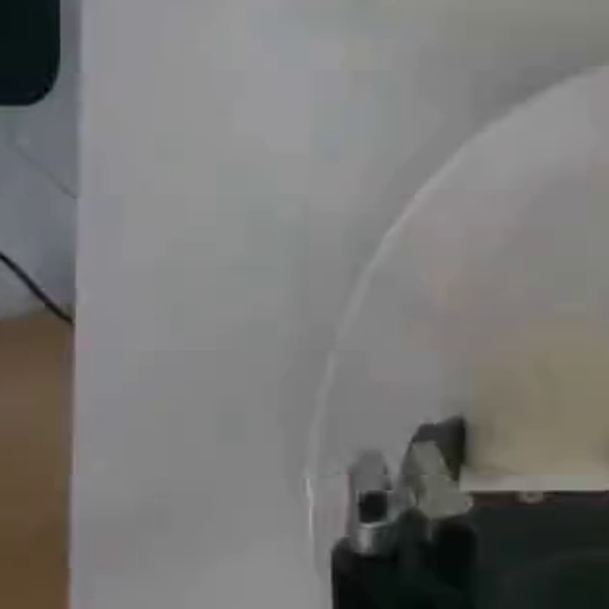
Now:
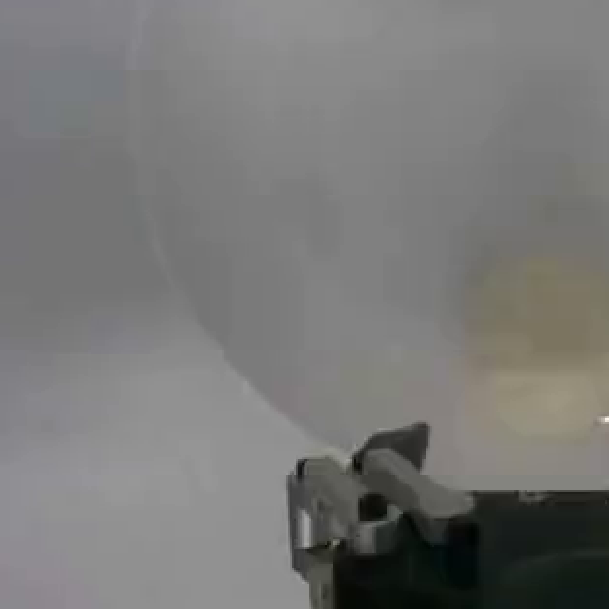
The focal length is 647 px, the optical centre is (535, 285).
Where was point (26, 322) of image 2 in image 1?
out of view
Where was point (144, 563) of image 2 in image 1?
out of view
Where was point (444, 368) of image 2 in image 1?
out of view
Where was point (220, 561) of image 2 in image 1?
out of view
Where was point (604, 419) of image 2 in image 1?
out of view
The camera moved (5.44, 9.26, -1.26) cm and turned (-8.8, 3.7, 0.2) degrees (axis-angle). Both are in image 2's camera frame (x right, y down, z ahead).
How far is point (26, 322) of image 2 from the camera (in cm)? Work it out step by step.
Same point in image 1: out of view, so can't triangulate
Depth ≈ 24.4 cm
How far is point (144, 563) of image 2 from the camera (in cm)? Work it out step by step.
Same point in image 1: out of view, so can't triangulate
Depth ≈ 26.6 cm
